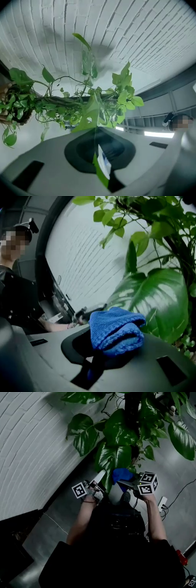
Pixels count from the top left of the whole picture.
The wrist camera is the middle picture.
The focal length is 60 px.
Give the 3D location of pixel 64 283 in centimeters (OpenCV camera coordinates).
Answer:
(-75.4, -22.7, 120.3)

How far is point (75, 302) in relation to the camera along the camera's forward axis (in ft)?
3.98

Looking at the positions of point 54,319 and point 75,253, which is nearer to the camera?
point 75,253

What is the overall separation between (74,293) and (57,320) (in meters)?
2.52

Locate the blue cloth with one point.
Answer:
(116, 327)

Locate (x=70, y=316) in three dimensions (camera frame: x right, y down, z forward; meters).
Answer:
(-1.099, 0.867, 2.104)

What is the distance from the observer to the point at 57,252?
100.0 centimetres

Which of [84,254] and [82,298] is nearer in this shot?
[84,254]

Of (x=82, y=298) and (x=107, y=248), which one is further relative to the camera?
(x=82, y=298)

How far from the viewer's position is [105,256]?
0.60 m

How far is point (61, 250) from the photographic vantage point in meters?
0.92

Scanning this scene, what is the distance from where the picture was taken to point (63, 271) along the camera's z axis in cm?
107.9

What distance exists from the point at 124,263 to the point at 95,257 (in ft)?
1.21

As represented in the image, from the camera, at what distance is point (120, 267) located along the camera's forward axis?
56.8 cm

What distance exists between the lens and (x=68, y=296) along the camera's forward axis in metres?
1.28

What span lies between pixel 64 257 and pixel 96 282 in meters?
0.86

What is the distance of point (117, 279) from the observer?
0.63 meters

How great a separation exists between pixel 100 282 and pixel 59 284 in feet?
4.00
